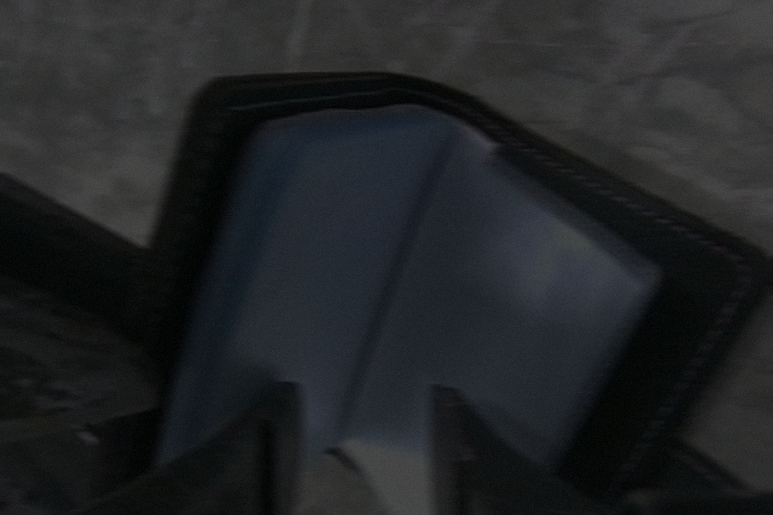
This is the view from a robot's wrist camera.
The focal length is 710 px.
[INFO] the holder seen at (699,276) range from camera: 13.1cm
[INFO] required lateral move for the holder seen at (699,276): right
